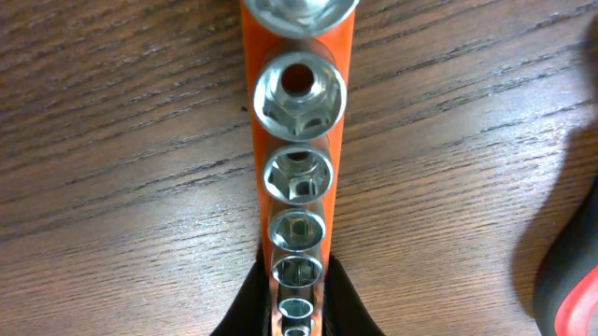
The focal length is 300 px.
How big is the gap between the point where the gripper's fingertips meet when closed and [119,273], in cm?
5.8

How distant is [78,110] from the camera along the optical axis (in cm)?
6.7

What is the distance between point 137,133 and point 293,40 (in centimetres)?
4.5

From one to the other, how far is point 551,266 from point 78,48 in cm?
13.5

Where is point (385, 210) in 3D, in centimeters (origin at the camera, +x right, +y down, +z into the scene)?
(2.3, 1.1, 8.3)

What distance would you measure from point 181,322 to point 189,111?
0.286ft

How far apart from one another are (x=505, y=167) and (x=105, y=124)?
9.8 centimetres

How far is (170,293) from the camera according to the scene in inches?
4.10

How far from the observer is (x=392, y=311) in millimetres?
110

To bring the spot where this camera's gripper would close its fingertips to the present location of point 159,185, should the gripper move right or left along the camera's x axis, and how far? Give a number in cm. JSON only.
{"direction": "left", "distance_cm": 3.6}

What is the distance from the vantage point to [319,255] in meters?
0.07

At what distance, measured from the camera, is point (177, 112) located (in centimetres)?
6.8

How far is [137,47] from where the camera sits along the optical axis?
0.198ft

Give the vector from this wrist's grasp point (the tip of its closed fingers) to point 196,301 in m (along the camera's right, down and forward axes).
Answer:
(-0.036, 0.013, 0.011)

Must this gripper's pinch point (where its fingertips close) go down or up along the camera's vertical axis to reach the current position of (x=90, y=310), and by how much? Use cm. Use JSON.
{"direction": "down", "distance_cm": 1.8}

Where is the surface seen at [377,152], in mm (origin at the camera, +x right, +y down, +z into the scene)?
(19, -4, 73)

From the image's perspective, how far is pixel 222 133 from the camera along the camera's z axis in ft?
0.23

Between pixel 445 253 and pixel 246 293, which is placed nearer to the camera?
pixel 246 293

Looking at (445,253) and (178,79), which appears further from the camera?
(445,253)

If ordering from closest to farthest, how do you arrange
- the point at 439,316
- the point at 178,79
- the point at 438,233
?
the point at 178,79
the point at 438,233
the point at 439,316

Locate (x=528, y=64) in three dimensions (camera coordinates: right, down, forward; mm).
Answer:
(47, -21, 62)

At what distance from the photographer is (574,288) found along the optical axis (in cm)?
8.5

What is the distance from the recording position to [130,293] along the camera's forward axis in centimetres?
10.4

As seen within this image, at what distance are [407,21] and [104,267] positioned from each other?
11.0 cm

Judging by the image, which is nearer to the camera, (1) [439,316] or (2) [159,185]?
(2) [159,185]

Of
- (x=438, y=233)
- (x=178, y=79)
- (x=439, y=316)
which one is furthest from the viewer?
(x=439, y=316)

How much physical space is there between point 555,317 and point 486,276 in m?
0.02
